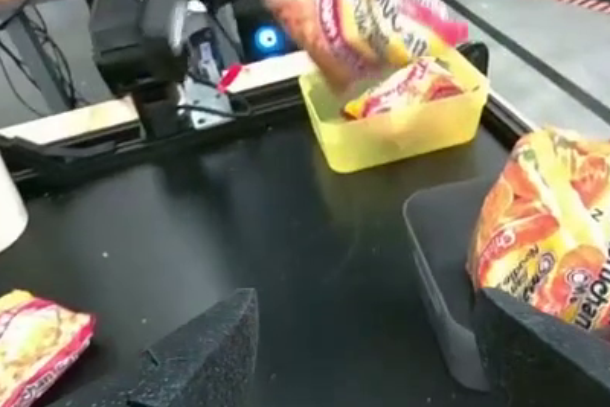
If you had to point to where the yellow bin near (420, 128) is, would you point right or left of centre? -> Right.
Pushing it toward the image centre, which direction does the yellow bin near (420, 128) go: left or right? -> Left.
